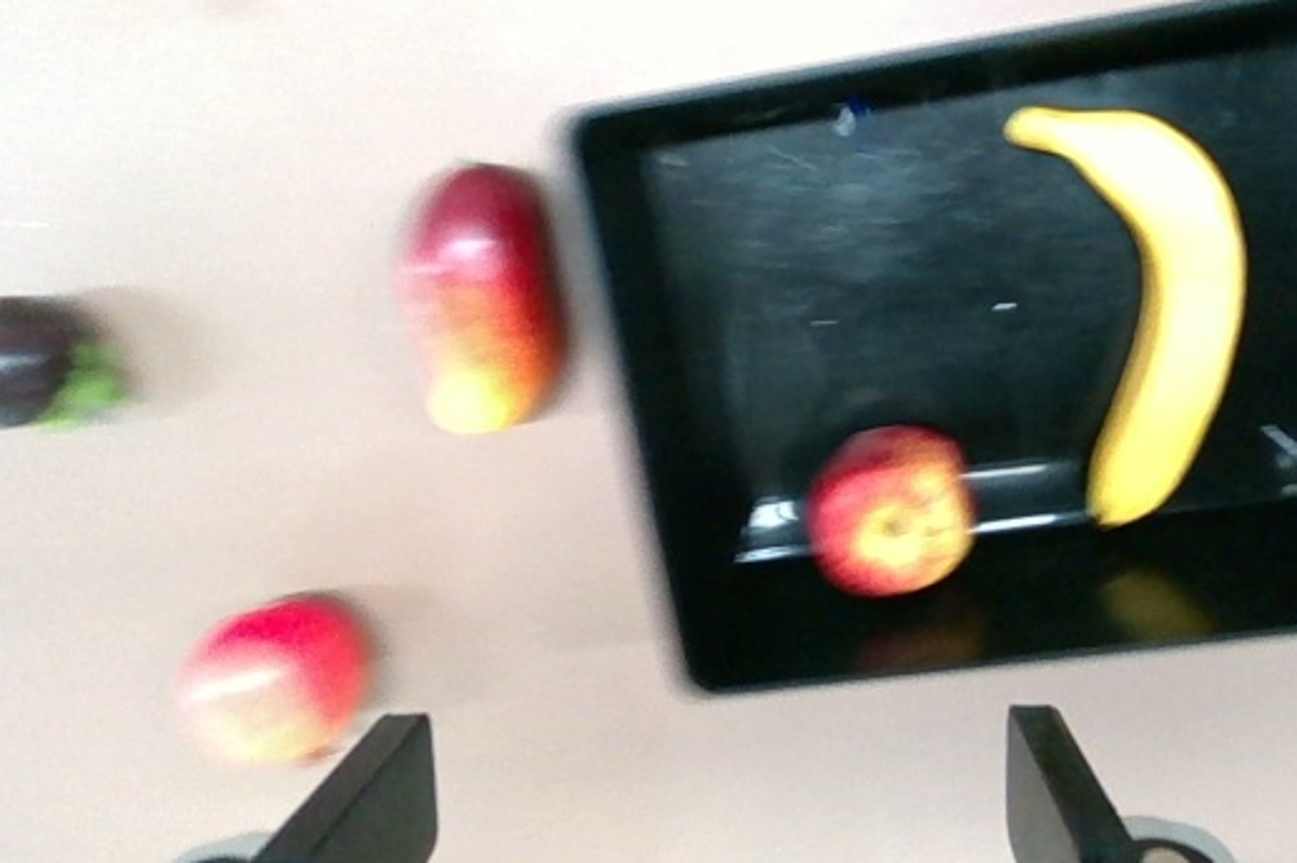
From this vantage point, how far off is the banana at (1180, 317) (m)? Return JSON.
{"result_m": 0.41}
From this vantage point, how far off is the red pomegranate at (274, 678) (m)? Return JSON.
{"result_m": 0.46}
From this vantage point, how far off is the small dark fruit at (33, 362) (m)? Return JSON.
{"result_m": 0.44}
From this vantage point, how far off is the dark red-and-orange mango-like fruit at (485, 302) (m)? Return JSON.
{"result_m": 0.41}
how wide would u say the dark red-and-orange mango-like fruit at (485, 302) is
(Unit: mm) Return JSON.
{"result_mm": 64}
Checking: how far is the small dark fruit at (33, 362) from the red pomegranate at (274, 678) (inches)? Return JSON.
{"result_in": 7}
